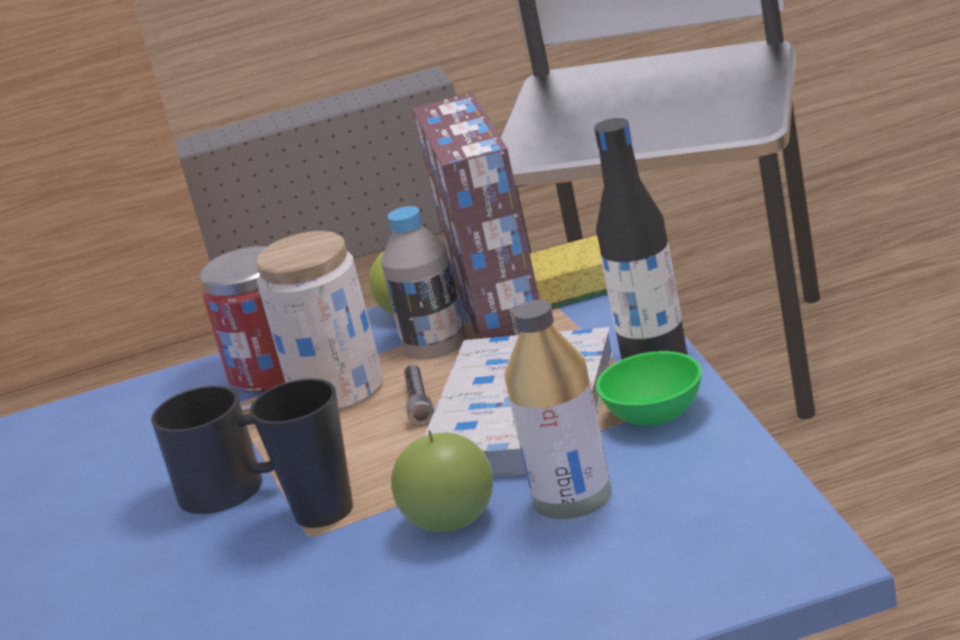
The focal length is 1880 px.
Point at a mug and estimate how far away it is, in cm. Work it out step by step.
Location: (208, 451)
Opposite edges: (193, 388), (232, 507)
Size in pixels = sqrt((232 - 193)^2 + (507 - 388)^2) = 125 px
True size ≈ 11.3 cm
Depth = focal length * true size / size in pixels = 1880 * 11.3 / 125 = 170.0 cm
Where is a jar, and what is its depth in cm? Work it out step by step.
Location: (319, 314)
Opposite edges: (295, 235), (342, 409)
Size in pixels = sqrt((342 - 295)^2 + (409 - 235)^2) = 180 px
True size ≈ 16.5 cm
Depth = focal length * true size / size in pixels = 1880 * 16.5 / 180 = 172.3 cm
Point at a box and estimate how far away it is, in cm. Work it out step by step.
Location: (477, 212)
Opposite edges: (452, 98), (508, 335)
Size in pixels = sqrt((508 - 452)^2 + (335 - 98)^2) = 244 px
True size ≈ 24.2 cm
Depth = focal length * true size / size in pixels = 1880 * 24.2 / 244 = 186.5 cm
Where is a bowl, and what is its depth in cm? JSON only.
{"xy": [650, 387], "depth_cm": 163.9}
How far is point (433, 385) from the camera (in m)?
1.75
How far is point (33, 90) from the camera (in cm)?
329.2
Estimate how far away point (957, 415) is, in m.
2.76
